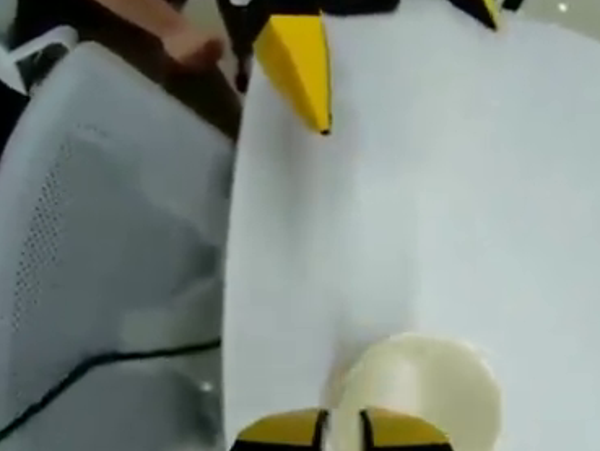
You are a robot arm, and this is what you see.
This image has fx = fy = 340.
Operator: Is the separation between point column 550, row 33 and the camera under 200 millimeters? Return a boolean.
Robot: false
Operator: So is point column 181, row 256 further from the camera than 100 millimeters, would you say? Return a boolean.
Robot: true
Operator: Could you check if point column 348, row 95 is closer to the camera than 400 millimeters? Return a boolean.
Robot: true
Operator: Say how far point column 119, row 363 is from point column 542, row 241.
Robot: ~352 millimeters
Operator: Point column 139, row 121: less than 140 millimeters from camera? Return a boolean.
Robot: false
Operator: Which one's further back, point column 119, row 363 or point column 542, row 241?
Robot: point column 542, row 241
